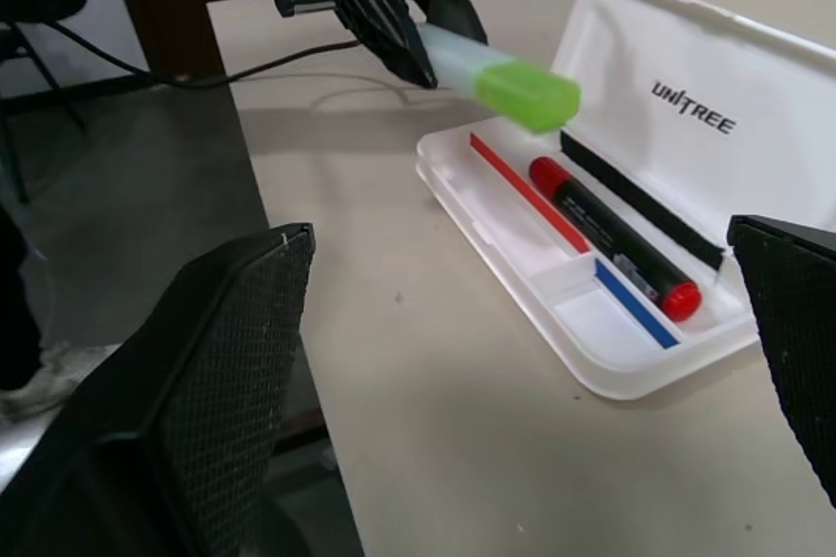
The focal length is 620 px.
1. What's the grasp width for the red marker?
0.018m
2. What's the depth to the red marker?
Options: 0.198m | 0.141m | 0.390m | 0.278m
0.278m
